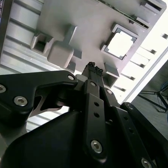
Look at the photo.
what's the real distance the cpu at 120,45 to the point at 1,135 Approximately 0.293 m.
In terms of distance from the camera, does the point at 141,106 exceed the cpu at 120,45? True or false? True.
Give me the depth of the point at 109,14. Approximately 0.297 m.
Find the distance between the point at 1,135 and the camera. Approximately 0.065 m.
i need the depth for the point at 138,64 Approximately 0.362 m.
How far is the point at 109,14 to the point at 140,89? Approximately 0.209 m.
Which is the more faraway one, the point at 89,101 or the point at 162,69? The point at 162,69.
